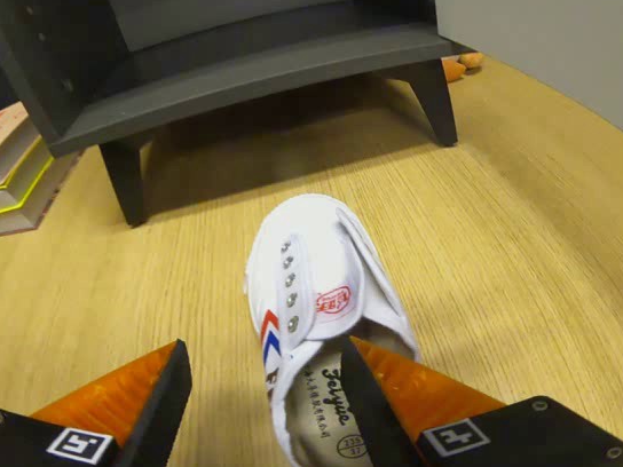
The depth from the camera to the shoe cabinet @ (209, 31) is 40 cm.
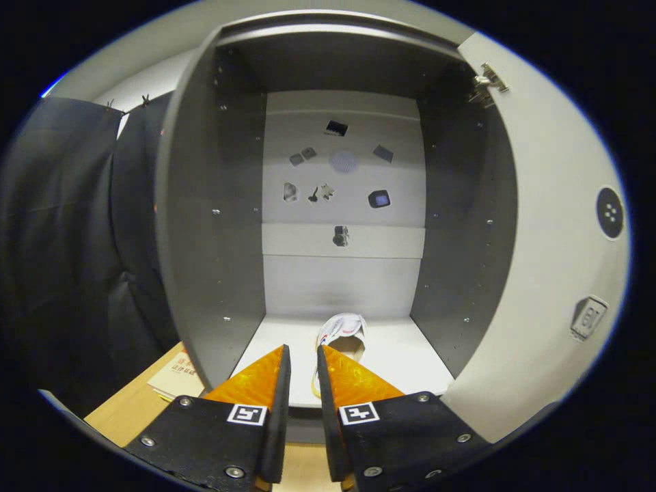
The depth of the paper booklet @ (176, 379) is 36 cm.
